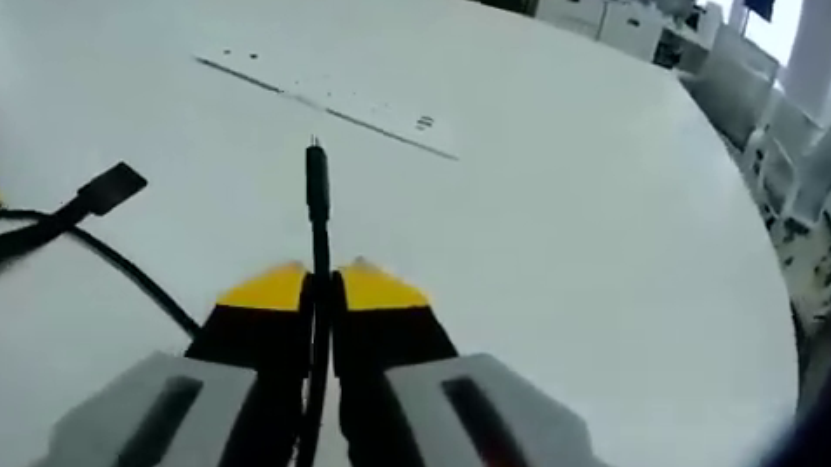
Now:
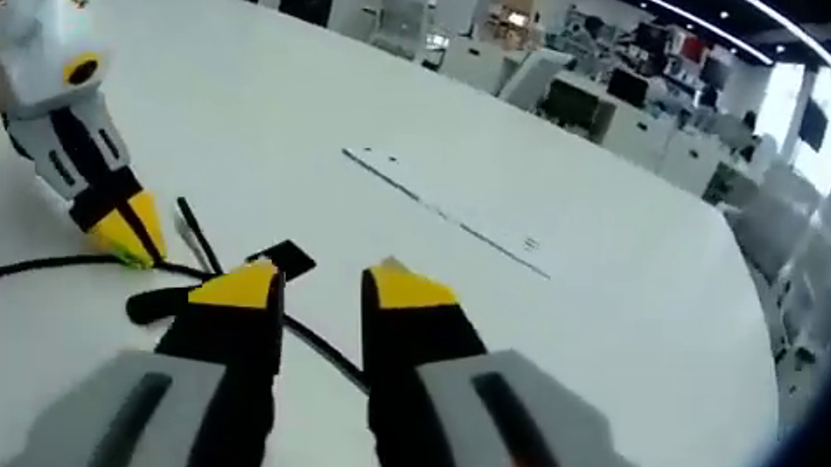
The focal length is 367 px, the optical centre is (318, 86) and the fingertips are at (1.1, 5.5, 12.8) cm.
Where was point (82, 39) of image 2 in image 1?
out of view
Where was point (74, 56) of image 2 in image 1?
out of view
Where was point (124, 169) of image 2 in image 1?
out of view
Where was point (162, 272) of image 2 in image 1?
[1, 220]
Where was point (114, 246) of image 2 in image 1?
out of view
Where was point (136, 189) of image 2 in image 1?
out of view
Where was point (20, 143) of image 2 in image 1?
out of view
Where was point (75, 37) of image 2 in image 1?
out of view
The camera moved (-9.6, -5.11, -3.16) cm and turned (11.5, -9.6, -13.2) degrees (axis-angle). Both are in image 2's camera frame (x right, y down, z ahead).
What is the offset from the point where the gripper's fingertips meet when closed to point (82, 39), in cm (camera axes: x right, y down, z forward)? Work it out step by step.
In image 1: out of view, so can't triangulate
Estimated depth ~ 18.9 cm
Right of the camera ~ -14.4 cm
Down from the camera ~ -2.9 cm
From the fingertips = (right, down, depth) - fingertips = (-14.4, -2.9, 18.9) - (1.1, 5.5, 12.8) = (-15.5, -8.4, 6.1) cm
Between the fingers? no
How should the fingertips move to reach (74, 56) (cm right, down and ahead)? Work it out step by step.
In image 1: out of view, so can't triangulate
Estimated depth ~ 18.4 cm
Right of the camera ~ -14.7 cm
Down from the camera ~ -1.8 cm
From the fingertips = (right, down, depth) - fingertips = (-14.7, -1.8, 18.4) - (1.1, 5.5, 12.8) = (-15.8, -7.3, 5.6) cm
Between the fingers? no
